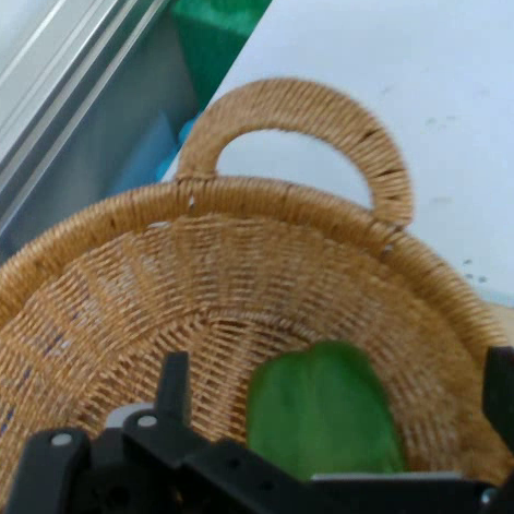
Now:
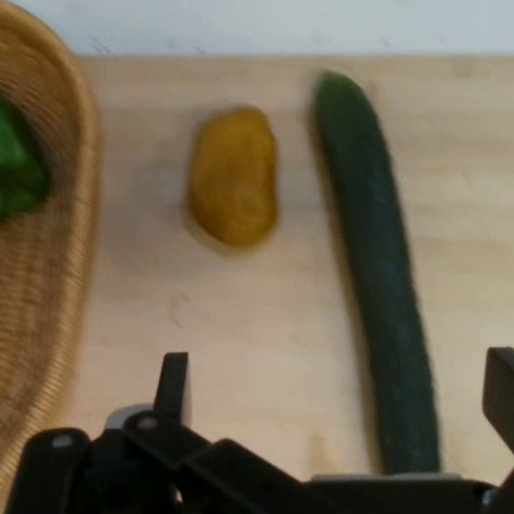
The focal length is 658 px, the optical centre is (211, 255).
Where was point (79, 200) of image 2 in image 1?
out of view
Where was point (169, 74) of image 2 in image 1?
out of view
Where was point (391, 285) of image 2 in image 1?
out of view
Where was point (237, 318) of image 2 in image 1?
out of view
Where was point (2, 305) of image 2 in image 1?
out of view
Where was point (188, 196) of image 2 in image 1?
out of view
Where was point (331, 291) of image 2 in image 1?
out of view
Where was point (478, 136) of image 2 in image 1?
out of view
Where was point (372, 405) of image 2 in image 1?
out of view
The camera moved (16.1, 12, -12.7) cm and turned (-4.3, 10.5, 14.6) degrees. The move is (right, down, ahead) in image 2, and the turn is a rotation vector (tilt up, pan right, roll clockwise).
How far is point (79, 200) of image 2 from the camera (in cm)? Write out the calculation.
Match in image 1: out of view, so can't triangulate
Estimated depth ≈ 35.9 cm
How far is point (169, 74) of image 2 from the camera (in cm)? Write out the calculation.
Match in image 1: out of view, so can't triangulate
Estimated depth ≈ 47.4 cm
